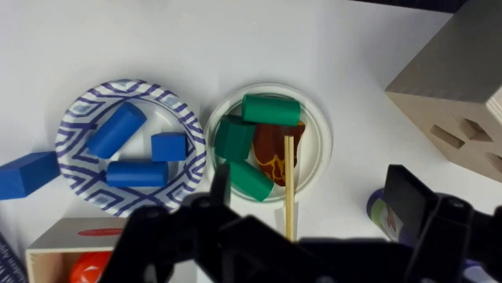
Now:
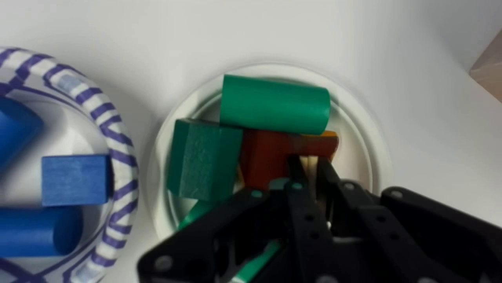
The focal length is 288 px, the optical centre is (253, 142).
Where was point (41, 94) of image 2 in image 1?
[148, 101]
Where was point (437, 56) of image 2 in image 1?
[369, 80]
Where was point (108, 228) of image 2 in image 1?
[192, 173]
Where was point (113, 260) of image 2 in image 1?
[194, 188]
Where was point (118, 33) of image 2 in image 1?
[183, 59]
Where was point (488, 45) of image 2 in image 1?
[398, 75]
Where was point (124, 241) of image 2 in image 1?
[200, 180]
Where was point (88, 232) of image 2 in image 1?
[171, 174]
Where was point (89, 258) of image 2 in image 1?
[182, 187]
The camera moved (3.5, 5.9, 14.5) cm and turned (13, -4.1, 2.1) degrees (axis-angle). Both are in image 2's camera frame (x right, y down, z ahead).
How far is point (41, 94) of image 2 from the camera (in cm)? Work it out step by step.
In image 1: (148, 101)
Lens distortion: small
Without the rotation = (148, 101) rotated by (-13, 4.1, -2.1) degrees = (171, 170)
Parallax in x = 171 - 41 = 130 px
Pixels from centre = 171 - 253 = -82 px
Depth = (focal length * move right - pixels from centre * move ahead) / parallax = (288 * 3.5 - (-82) * 14.5) / 130 = (1008 - (-1189)) / 130 = 2197 / 130 = 16.9 cm
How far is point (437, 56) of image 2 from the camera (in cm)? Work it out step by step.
In image 1: (369, 80)
Lens distortion: small
Without the rotation = (369, 80) rotated by (-13, 4.1, -2.1) degrees = (389, 141)
Parallax in y = 141 - 56 = 85 px
Pixels from centre = 141 - 142 = -1 px
Depth = (focal length * move down - pixels from centre * move ahead) / parallax = (288 * 5.9 - (-1) * 14.5) / 85 = (1699.2 - (-14.5)) / 85 = 1713.7 / 85 = 20.2 cm
